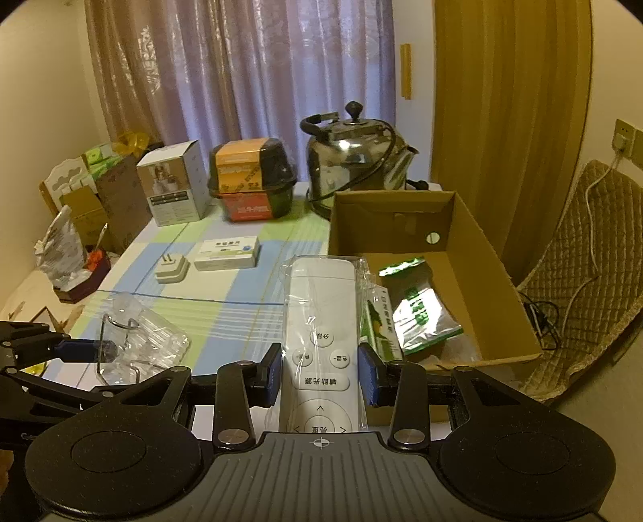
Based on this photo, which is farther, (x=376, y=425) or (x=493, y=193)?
(x=493, y=193)

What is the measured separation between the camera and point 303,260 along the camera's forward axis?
16.7cm

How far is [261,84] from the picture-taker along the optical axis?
132.7 cm

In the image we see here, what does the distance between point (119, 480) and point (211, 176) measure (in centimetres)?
66.7

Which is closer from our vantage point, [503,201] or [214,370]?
[214,370]

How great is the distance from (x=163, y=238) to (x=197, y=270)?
19.6cm

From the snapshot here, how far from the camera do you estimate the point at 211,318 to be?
47.3cm

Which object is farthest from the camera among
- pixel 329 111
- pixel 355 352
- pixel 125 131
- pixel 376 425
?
pixel 125 131

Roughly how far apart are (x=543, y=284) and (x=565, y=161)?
39.8cm

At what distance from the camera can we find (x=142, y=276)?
0.57 metres

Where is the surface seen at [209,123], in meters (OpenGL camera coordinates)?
(-0.619, 0.859, -1.426)

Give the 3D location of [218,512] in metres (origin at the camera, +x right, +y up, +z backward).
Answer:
(-0.017, -0.038, -0.036)

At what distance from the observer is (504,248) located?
883 millimetres

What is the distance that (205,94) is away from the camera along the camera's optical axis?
1.30 meters

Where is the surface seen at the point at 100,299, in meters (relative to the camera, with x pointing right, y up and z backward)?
(-0.475, -0.045, -0.523)

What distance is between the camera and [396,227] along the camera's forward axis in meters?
0.52

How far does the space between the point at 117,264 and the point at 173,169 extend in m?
0.27

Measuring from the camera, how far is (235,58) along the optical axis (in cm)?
120.1

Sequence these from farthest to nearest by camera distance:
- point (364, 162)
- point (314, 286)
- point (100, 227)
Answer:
point (100, 227) → point (364, 162) → point (314, 286)

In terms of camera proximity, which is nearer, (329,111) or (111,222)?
(111,222)

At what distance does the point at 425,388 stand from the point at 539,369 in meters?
0.85

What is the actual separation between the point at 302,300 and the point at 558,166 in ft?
3.11

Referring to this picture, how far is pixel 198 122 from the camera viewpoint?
143.2 cm
